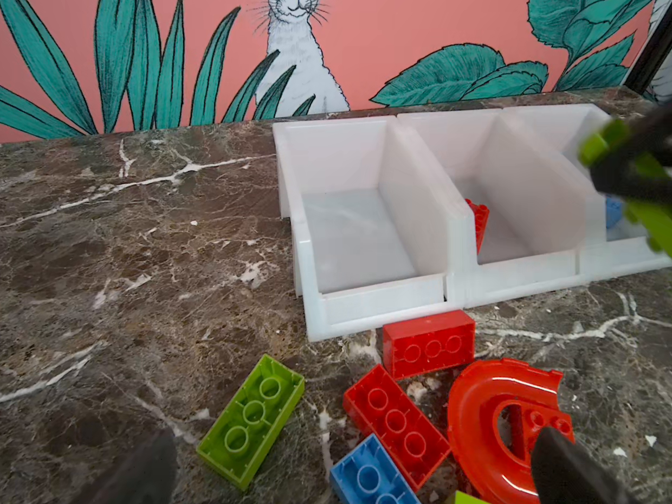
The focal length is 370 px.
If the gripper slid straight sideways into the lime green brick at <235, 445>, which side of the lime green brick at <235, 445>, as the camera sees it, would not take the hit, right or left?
Left
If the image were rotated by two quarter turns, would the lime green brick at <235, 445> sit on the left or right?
Right
